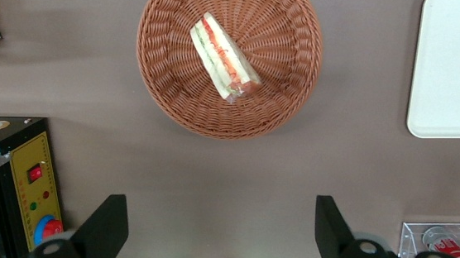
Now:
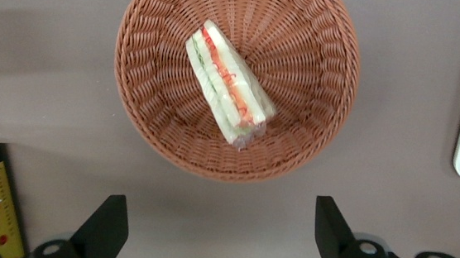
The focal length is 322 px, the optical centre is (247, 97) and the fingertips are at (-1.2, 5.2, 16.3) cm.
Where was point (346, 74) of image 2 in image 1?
[312, 50]
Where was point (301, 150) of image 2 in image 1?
[281, 112]
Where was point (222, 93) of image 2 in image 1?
[217, 63]
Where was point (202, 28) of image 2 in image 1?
[202, 18]
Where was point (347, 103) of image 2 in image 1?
[314, 73]
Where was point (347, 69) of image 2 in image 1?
[313, 46]
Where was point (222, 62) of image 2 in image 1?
[217, 41]
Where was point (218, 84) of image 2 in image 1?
[214, 58]
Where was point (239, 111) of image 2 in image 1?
[230, 75]
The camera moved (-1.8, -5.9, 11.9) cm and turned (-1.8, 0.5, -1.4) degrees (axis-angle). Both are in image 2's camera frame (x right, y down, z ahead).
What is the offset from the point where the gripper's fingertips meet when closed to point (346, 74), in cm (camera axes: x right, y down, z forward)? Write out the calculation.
In image 1: (312, 50)
Lens distortion: small
With the camera's turn undone = (312, 50) rotated by (1.8, -0.5, 1.4) degrees = (311, 41)
Disparity in x = 311 − 346 = -35 px
Pixels from centre = 311 − 247 = 64 px
Depth = (focal length × move right − pixels from centre × move ahead) ÷ disparity = (322 × (-1.8) − 64 × 11.9) ÷ (-35) = (-579.6 − 761.6) ÷ (-35) = -1341.2 ÷ (-35) = 38.3 cm
Right of the camera = (x − centre x) × depth ÷ focal length = (346 − 247) × 38.3 ÷ 322 = 11.8 cm
Down from the camera = (y − centre y) × depth ÷ focal length = (74 − 97) × 38.3 ÷ 322 = -2.7 cm
Offset = (right, down, depth) − fingertips = (11.8, -2.7, 38.3) − (-1.2, 5.2, 16.3) = (13.0, -7.9, 22.0) cm
If I closed now, would that point be between the fingertips? no
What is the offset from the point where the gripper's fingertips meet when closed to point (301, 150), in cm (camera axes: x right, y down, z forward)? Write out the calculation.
In image 1: (281, 112)
Lens distortion: small
With the camera's turn undone = (281, 112) rotated by (1.8, -0.5, 1.4) degrees = (278, 103)
Disparity in y = 103 − 150 = -47 px
Pixels from centre = 103 − 97 = 6 px
Depth = (focal length × move down − pixels from centre × move ahead) ÷ disparity = (322 × (-5.9) − 6 × 11.9) ÷ (-47) = (-1899.8 − 71.4) ÷ (-47) = -1971.2 ÷ (-47) = 41.9 cm
Right of the camera = (x − centre x) × depth ÷ focal length = (301 − 247) × 41.9 ÷ 322 = 7.0 cm
Down from the camera = (y − centre y) × depth ÷ focal length = (150 − 97) × 41.9 ÷ 322 = 6.9 cm
Offset = (right, down, depth) − fingertips = (7.0, 6.9, 41.9) − (-1.2, 5.2, 16.3) = (8.2, 1.7, 25.6) cm
If I closed now, would that point be between the fingertips? no
